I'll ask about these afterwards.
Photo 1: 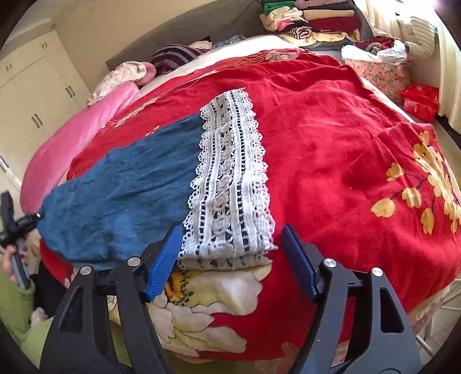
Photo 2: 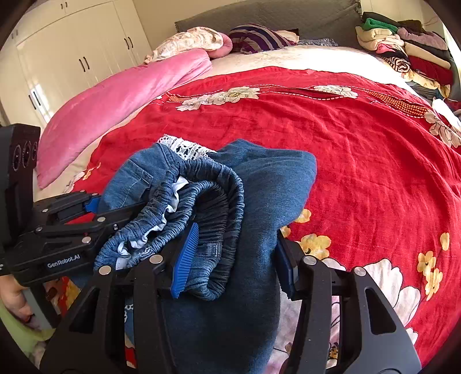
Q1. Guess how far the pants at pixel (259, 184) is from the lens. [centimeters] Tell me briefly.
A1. Somewhere near 13.1 centimetres.

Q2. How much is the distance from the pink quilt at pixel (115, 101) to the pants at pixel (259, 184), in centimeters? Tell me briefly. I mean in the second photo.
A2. About 73.4 centimetres.

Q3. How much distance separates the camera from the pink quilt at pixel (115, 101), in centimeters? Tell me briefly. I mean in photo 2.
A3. Close to 55.9 centimetres.

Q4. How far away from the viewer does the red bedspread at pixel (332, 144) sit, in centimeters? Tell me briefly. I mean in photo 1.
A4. The camera is 15.1 centimetres from the red bedspread at pixel (332, 144).

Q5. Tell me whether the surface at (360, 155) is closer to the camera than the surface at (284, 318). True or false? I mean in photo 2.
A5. False.

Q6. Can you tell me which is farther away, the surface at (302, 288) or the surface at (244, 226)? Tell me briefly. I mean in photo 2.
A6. That's the surface at (244, 226).

